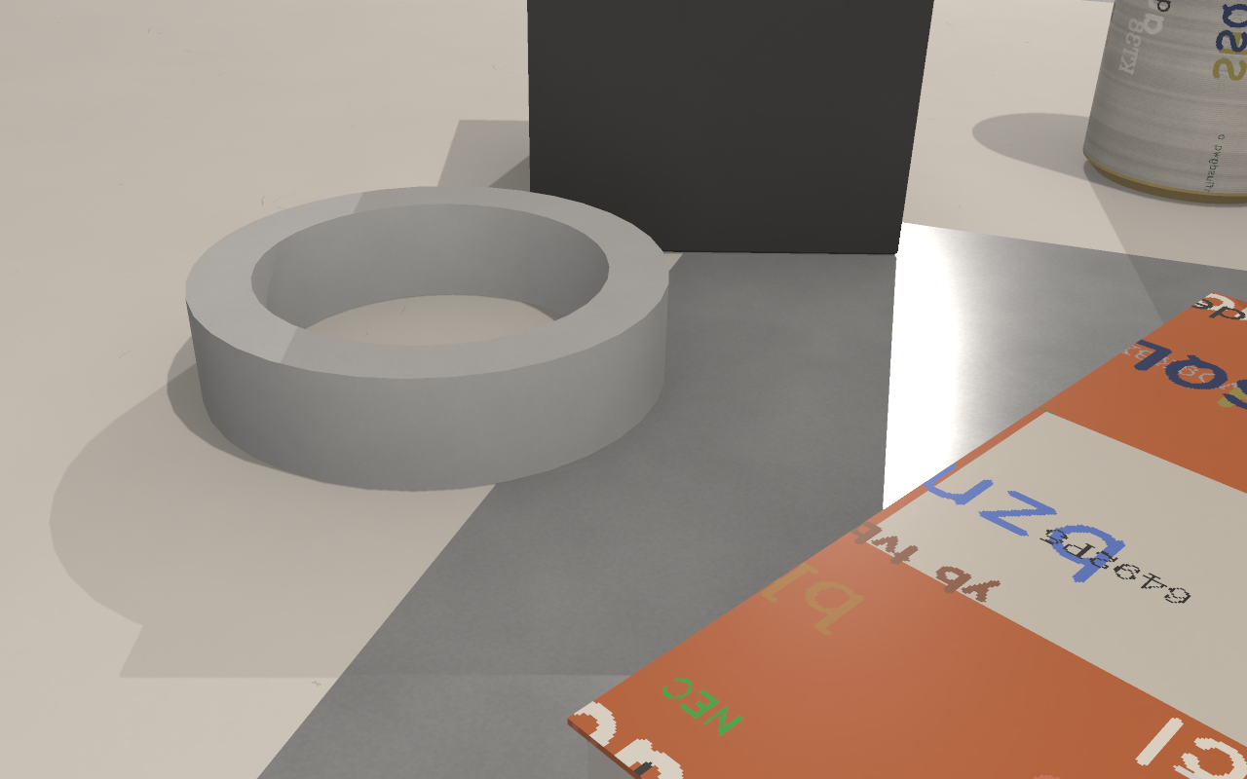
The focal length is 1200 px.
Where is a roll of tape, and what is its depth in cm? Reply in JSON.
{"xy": [430, 389], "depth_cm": 21.6}
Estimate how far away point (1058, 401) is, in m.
0.211
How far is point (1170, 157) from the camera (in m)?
0.371
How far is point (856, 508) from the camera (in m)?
0.224
